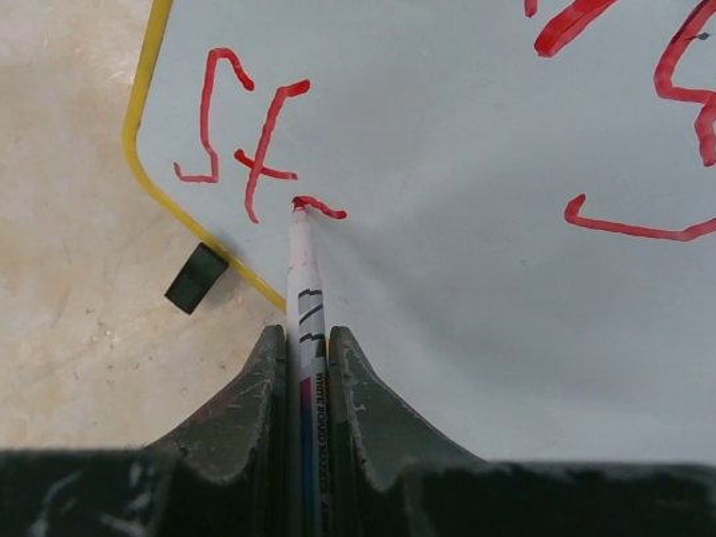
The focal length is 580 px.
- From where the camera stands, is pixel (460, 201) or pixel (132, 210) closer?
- Pixel (460, 201)
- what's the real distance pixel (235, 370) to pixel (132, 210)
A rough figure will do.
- 81 mm
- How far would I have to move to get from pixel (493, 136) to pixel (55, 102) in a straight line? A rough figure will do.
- 196 mm
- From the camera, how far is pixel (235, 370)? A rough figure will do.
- 243 mm
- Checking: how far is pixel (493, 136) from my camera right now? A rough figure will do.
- 142 mm
